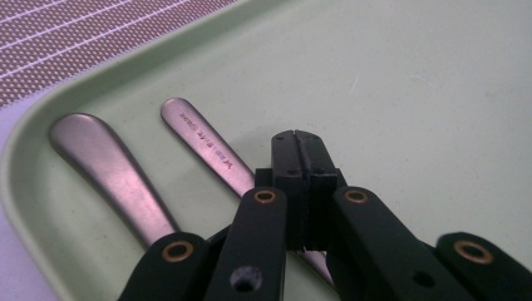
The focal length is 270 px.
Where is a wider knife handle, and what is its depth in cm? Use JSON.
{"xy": [106, 169], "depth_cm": 9.3}
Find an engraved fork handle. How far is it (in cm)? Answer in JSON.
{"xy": [200, 142], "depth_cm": 11.0}
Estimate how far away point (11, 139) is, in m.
0.086
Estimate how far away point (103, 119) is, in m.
0.107
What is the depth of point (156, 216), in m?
0.092
